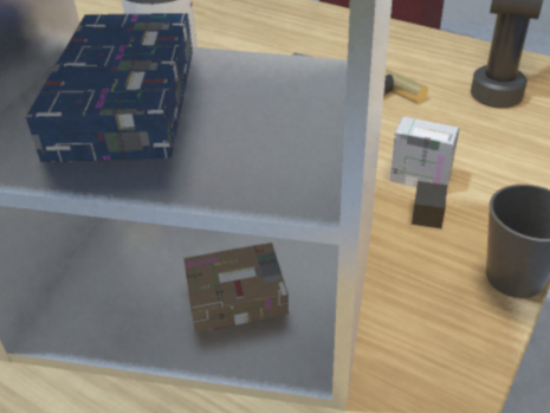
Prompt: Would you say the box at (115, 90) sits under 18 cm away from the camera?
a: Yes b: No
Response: b

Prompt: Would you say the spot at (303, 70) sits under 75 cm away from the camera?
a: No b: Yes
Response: b

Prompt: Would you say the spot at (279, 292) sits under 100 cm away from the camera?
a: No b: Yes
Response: b

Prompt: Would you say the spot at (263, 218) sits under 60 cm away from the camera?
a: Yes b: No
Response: a

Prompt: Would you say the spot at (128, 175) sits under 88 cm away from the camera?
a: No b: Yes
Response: b

